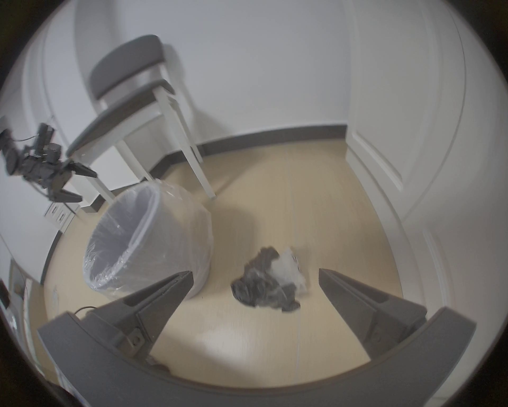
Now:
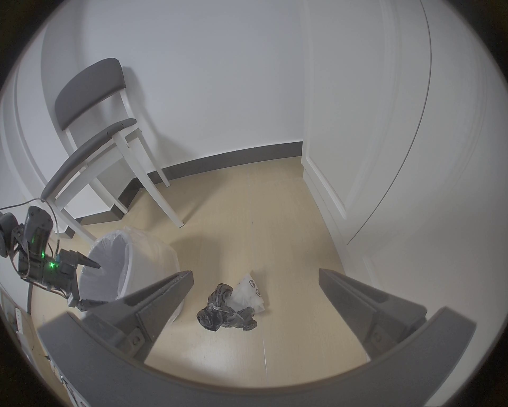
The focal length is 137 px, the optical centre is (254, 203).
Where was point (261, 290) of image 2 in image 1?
[303, 267]
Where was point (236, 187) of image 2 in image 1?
[275, 164]
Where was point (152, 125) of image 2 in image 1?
[189, 100]
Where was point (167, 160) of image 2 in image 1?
[203, 136]
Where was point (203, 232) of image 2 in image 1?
[237, 204]
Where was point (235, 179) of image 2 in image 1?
[273, 157]
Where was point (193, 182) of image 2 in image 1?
[227, 159]
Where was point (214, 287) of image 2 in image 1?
[245, 262]
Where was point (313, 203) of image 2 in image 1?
[358, 184]
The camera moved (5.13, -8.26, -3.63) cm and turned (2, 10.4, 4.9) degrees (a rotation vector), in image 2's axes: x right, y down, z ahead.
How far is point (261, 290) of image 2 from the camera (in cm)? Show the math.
Same point in image 1: (303, 267)
Lens distortion: too large to triangulate
Estimated depth ≈ 34.7 cm
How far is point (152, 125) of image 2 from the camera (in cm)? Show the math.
Same point in image 1: (189, 100)
Lens distortion: too large to triangulate
Estimated depth ≈ 55.4 cm
